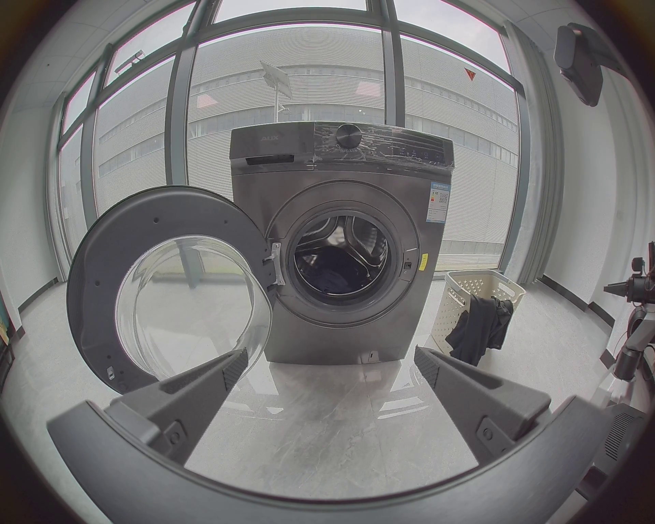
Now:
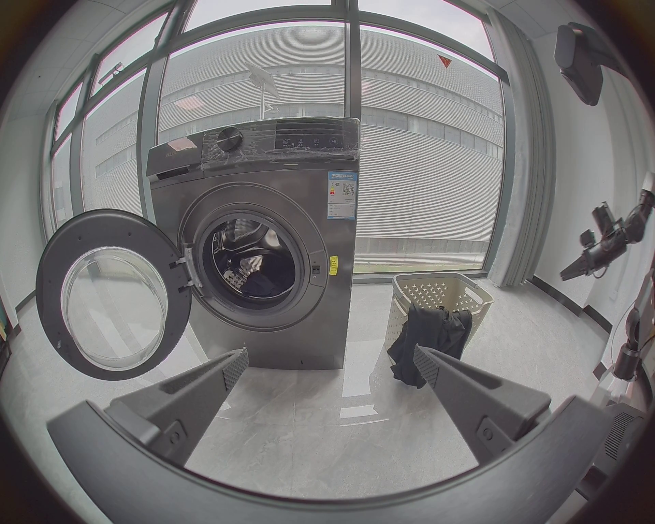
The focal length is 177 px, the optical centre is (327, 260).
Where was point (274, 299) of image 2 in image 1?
[353, 295]
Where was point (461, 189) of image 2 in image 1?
[483, 194]
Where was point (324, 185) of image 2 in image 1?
[427, 192]
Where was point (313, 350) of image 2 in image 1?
[385, 342]
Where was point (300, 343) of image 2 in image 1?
[375, 336]
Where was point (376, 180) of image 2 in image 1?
hidden
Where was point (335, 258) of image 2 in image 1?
[425, 255]
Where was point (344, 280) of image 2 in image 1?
[428, 276]
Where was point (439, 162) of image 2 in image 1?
[465, 170]
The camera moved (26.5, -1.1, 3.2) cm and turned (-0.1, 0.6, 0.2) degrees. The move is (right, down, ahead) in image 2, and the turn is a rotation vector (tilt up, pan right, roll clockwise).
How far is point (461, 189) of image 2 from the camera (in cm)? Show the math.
Match in image 1: (483, 194)
Lens distortion: too large to triangulate
Depth by eye ≈ 112.6 cm
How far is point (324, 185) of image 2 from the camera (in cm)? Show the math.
Match in image 1: (427, 192)
Lens distortion: too large to triangulate
Depth by eye ≈ 37.9 cm
